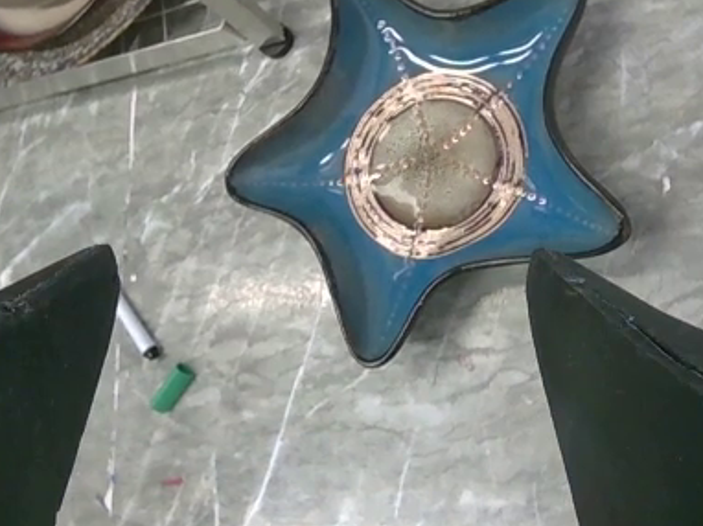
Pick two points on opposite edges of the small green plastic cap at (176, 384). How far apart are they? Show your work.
Physical span: about 3.4 cm
Edges: (155, 411), (188, 369)
Span in pixels = sqrt((188 - 155)^2 + (411 - 369)^2) = 53 px
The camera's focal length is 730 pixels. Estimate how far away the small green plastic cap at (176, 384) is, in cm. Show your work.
Distance from the camera = focal length * physical span / span in pixels = 730 * 3.4 / 53 = 46.8 cm
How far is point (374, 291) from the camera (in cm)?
38.0
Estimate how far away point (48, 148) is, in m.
0.544
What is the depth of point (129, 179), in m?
0.503
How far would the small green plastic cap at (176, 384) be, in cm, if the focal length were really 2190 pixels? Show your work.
Distance from the camera = focal length * physical span / span in pixels = 2190 * 3.4 / 53 = 140.5 cm
